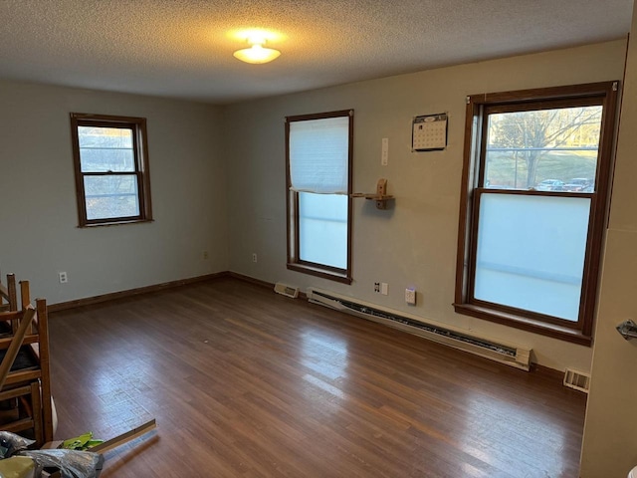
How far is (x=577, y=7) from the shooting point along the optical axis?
7.01 ft

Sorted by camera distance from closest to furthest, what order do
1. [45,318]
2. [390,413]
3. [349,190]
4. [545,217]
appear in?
[45,318] → [390,413] → [545,217] → [349,190]

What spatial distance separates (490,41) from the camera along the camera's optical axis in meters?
2.72

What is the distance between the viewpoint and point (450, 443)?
2.34m

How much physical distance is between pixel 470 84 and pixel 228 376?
287 cm

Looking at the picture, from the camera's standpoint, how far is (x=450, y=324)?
367cm

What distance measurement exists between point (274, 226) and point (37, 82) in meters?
2.77

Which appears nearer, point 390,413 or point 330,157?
point 390,413

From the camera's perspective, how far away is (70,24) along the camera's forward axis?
7.80 feet

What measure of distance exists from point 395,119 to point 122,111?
9.92 feet

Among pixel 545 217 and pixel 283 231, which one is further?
pixel 283 231

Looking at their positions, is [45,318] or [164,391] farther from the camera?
[164,391]

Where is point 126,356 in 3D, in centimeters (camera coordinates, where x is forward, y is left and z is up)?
(345, 154, -94)

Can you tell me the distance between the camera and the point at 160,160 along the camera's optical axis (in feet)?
16.8

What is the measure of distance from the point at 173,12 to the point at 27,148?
9.48ft

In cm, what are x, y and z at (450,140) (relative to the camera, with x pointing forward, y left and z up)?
(347, -107, 80)

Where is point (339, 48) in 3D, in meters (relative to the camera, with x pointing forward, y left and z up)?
(2.89, -0.14, 1.29)

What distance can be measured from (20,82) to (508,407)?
4.95 metres

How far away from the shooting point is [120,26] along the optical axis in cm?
242

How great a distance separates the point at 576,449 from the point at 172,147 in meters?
4.86

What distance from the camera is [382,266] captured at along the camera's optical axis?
414 centimetres

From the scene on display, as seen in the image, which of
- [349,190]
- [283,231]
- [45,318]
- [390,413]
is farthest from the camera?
[283,231]

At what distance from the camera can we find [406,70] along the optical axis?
3.58 meters
